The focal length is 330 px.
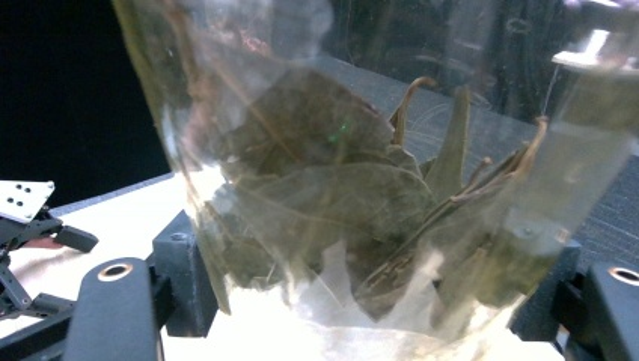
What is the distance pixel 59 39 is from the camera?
912 millimetres

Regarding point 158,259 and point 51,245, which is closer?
point 158,259

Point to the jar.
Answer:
(339, 187)

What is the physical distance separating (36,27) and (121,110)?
297 millimetres

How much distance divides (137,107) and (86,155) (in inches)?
9.03

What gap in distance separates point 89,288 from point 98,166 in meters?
1.287

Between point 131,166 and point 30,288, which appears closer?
point 30,288

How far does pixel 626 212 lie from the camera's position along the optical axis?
0.590 m

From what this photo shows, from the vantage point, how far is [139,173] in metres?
1.239

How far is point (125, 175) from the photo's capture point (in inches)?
47.48

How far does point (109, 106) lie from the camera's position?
106.2 cm

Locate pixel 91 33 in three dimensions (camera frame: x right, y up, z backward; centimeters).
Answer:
(-66.9, 43.1, -95.4)

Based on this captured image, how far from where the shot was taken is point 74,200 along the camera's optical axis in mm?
1133

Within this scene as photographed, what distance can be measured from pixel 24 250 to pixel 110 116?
81.9cm

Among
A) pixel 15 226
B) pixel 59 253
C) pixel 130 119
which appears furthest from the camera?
pixel 130 119

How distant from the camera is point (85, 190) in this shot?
3.734 ft

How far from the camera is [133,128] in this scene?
1149 millimetres

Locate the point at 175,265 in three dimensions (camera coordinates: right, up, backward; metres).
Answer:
(-0.031, -0.018, -0.070)
